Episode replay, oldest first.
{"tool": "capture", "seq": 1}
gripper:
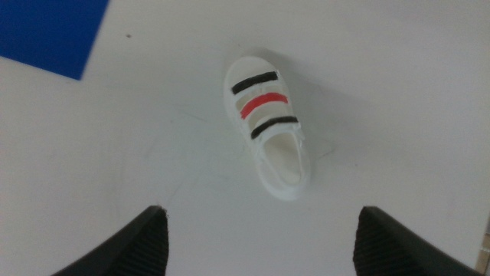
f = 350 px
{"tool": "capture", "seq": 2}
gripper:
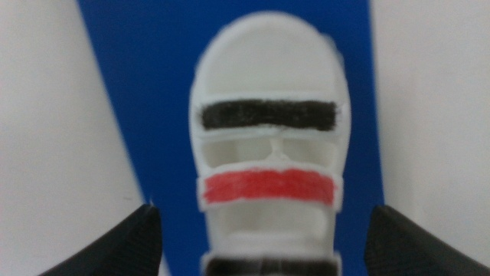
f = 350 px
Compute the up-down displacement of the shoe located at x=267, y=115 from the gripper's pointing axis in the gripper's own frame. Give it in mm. 38 millimetres up
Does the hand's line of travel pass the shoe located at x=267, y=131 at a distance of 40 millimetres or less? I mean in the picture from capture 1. Yes
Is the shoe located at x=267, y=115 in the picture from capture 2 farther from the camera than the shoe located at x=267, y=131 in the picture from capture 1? No
